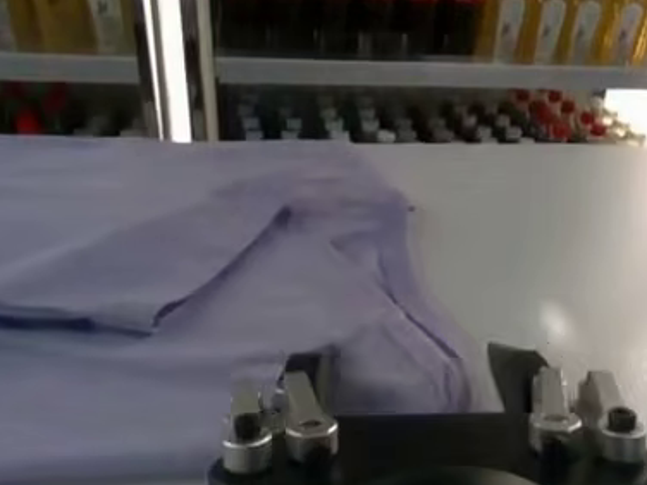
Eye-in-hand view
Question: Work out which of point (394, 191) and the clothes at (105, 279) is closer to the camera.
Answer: I'd say the clothes at (105, 279).

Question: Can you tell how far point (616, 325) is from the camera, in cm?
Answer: Depth: 25.1 cm.

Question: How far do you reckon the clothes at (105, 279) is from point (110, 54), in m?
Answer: Estimated: 0.705 m.

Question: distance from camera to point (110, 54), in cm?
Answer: It's roughly 87.9 cm from the lens.

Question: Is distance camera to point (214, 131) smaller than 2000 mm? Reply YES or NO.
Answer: YES

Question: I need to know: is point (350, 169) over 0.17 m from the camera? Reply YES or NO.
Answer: YES

